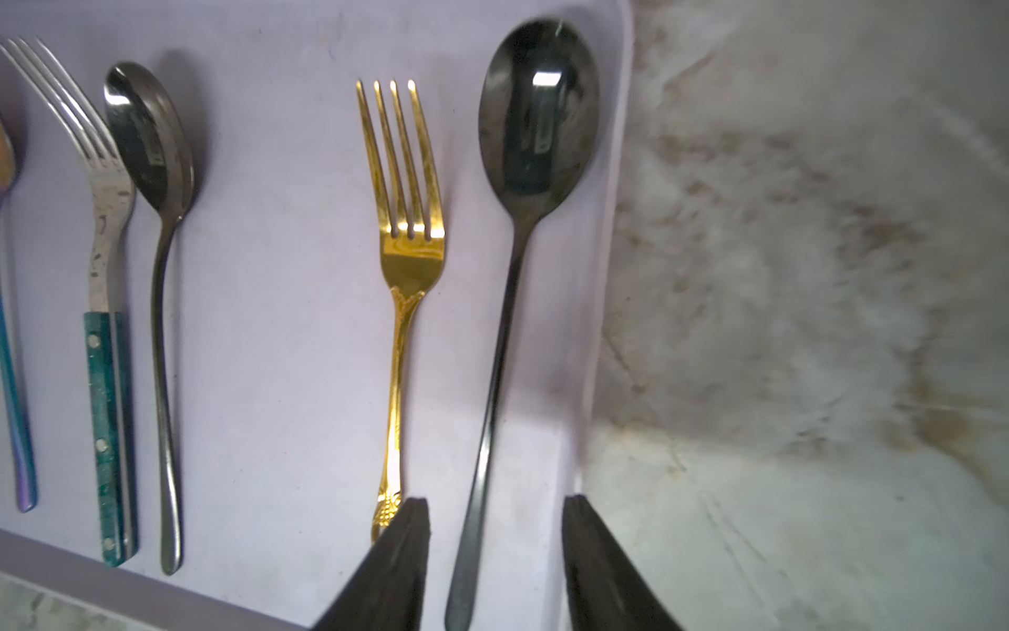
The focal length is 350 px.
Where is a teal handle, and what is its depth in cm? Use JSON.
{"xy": [106, 353], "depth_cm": 16.1}
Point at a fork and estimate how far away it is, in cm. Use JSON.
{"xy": [411, 240], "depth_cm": 13.7}
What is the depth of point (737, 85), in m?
0.117
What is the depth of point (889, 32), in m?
0.108
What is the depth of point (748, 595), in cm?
12.6
